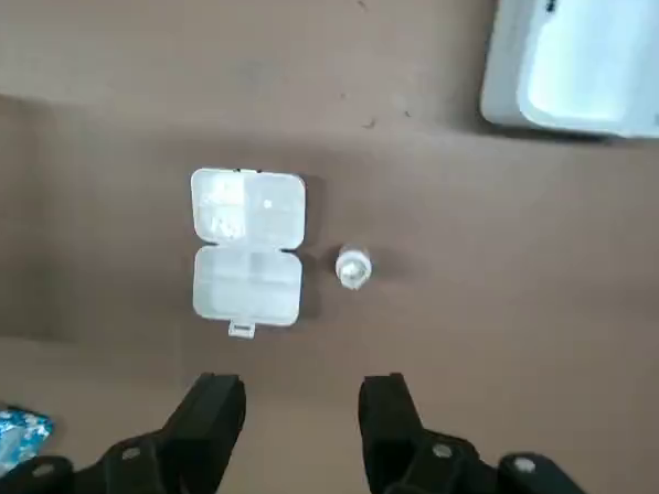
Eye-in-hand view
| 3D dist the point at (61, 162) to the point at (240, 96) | 0.200 metres |
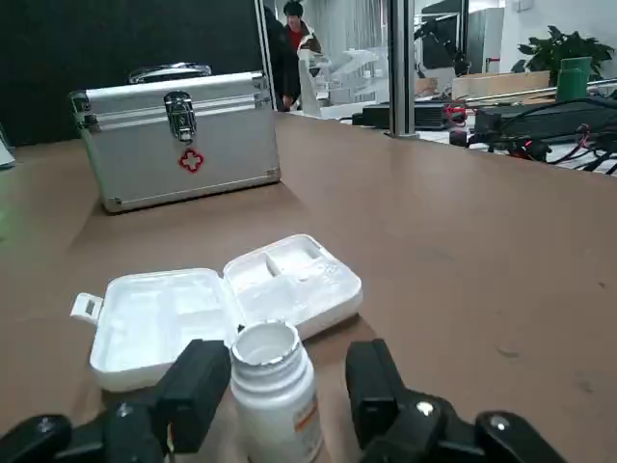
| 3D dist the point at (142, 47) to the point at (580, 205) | 1.668 metres |
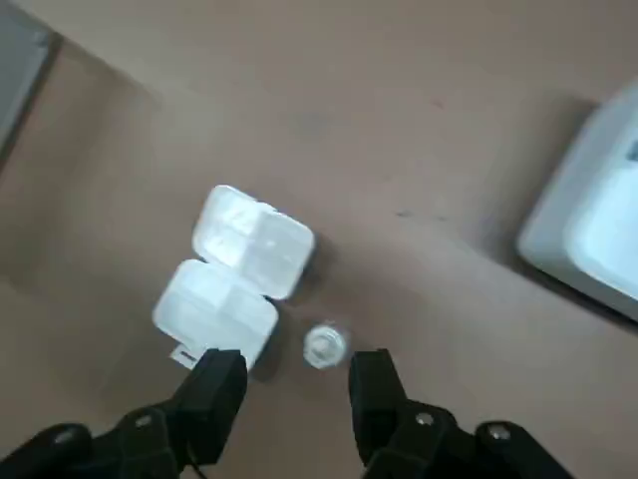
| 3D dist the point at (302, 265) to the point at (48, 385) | 0.326 metres |
